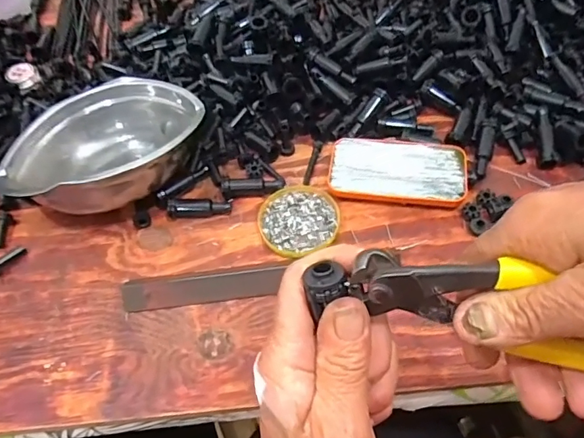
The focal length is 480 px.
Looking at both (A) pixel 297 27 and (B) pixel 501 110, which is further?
(A) pixel 297 27

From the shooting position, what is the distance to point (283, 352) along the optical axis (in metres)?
0.216

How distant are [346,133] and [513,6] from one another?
0.294 m

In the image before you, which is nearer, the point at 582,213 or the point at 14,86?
the point at 582,213

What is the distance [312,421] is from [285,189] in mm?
350

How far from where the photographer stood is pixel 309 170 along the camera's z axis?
21.41 inches

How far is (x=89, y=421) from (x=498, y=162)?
48.6 centimetres

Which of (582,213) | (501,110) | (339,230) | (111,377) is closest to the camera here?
(582,213)

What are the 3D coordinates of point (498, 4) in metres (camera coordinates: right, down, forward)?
(0.271, -0.282, 0.620)

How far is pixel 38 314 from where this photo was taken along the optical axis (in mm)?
468

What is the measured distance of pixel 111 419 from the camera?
1.349ft

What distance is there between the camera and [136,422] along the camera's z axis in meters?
0.416

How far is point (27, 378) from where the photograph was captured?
43.4cm

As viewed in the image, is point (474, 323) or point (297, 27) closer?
point (474, 323)

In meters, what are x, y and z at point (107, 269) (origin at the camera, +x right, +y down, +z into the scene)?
(-0.189, 0.052, 0.490)

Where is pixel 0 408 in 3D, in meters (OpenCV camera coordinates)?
(-0.254, 0.165, 0.419)

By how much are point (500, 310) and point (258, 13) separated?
0.599m

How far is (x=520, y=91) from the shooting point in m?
0.559

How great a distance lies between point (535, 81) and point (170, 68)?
463 mm

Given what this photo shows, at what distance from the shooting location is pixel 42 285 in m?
0.484

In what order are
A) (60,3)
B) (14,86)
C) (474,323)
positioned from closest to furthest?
(474,323)
(14,86)
(60,3)

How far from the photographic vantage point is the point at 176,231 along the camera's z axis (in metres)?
0.514

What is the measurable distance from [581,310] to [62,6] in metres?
0.858
